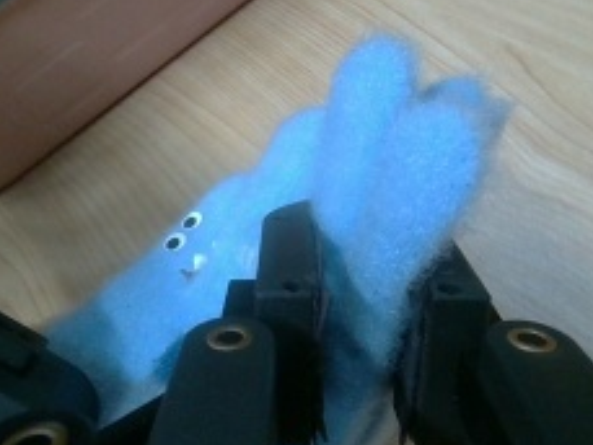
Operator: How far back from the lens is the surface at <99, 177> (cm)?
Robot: roughly 26.0 cm
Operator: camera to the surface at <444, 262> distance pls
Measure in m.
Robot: roughly 0.087 m
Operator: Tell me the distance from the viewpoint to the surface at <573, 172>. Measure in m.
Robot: roughly 0.187 m
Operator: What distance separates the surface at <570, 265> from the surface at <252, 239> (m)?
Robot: roughly 0.110 m
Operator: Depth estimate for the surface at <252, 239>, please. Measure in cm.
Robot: roughly 11.3 cm
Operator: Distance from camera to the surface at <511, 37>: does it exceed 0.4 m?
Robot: no
